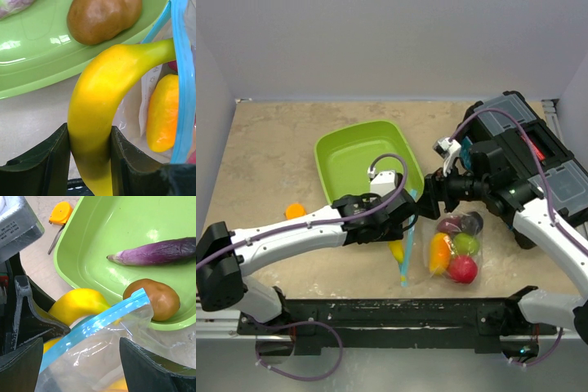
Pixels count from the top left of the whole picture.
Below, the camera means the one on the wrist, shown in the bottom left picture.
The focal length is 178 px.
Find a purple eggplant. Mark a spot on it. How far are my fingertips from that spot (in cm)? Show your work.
Where the fingertips would meet: at (79, 340), depth ≈ 14.6 cm
Purple eggplant: at (159, 251), depth ≈ 29.1 cm
Ahead = object depth - fingertip depth = 29.1 - 14.6 = 14.5 cm
Right of the fingertips ≈ 13.0 cm
Down from the fingertips ≈ -11.0 cm
Distance = sqrt(ahead^2 + right^2 + down^2) = sqrt(14.5^2 + 13.0^2 + (-11.0)^2) = 22.4 cm
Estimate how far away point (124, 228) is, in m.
0.376
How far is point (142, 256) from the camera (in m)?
0.309
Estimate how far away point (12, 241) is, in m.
0.106
